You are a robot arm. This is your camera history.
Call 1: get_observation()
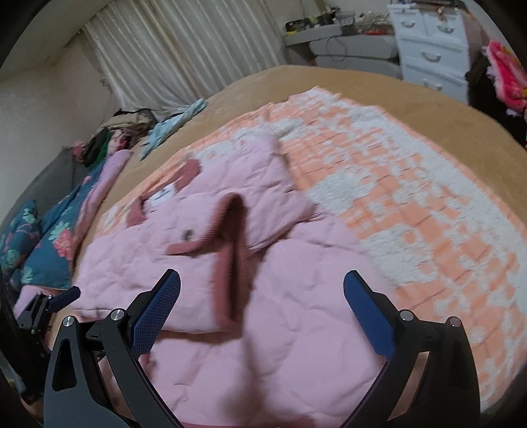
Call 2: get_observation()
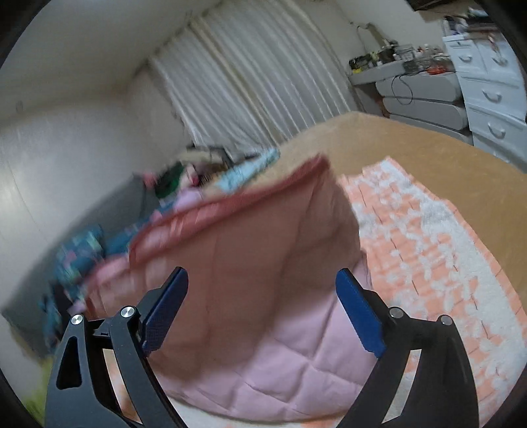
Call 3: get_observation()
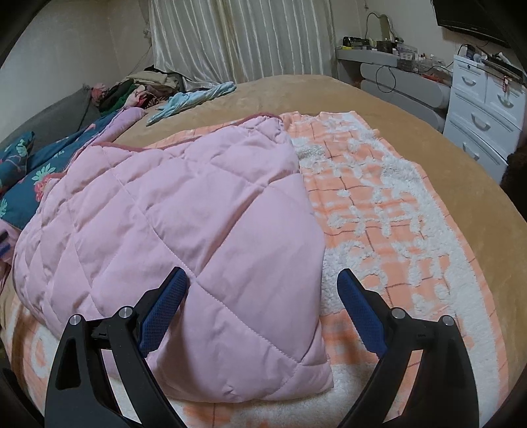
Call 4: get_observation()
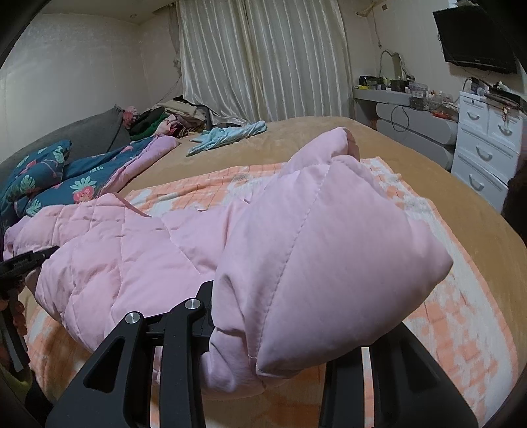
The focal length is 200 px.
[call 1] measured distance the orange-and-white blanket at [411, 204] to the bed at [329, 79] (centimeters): 63.6
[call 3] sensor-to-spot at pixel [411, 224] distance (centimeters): 19.5
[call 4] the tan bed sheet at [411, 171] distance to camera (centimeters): 48.6
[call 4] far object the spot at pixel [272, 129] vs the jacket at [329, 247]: spot at pixel [272, 129]
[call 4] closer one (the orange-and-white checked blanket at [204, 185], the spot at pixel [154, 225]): spot at pixel [154, 225]
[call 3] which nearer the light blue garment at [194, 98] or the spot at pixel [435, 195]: spot at pixel [435, 195]
